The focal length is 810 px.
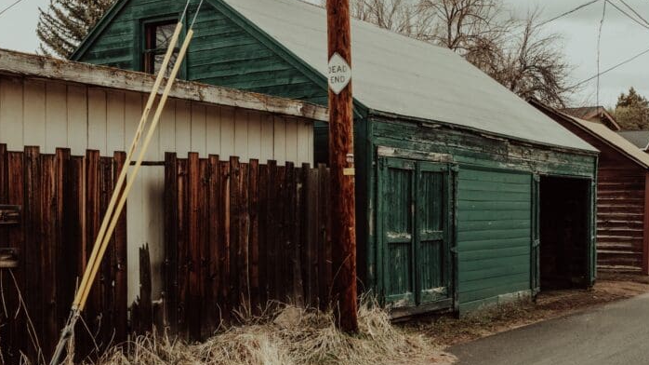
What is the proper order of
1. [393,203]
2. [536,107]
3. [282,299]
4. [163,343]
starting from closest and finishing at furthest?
[163,343] → [282,299] → [393,203] → [536,107]

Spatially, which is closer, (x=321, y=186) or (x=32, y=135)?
(x=32, y=135)

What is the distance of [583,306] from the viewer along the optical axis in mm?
13616

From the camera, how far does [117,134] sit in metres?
7.61

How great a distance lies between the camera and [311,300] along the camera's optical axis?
914cm

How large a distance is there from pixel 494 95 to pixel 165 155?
10342 mm

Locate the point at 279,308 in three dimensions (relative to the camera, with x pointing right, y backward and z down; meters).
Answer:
(-0.48, -8.66, 1.34)

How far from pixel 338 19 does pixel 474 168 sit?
14.9 ft

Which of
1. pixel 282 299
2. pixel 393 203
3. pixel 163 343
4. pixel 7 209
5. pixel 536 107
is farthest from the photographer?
pixel 536 107

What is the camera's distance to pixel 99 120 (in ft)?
24.4

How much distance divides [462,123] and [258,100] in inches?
166

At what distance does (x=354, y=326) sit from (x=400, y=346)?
23.9 inches

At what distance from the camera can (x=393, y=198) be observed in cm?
1052

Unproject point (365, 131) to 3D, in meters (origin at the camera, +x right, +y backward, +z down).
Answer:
(0.51, -10.09, -0.62)

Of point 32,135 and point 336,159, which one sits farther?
point 336,159

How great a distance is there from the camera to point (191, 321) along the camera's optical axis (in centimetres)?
775

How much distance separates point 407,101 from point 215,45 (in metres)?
2.98

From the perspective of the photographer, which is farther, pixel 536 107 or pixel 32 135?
pixel 536 107

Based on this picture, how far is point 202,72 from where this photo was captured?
12.4 meters

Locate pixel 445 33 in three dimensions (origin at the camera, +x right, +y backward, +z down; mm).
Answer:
(5401, -36438, -6615)

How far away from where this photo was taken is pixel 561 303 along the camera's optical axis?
14.1 m

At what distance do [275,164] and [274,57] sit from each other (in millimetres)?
3091

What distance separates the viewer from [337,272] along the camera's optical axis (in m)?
8.48
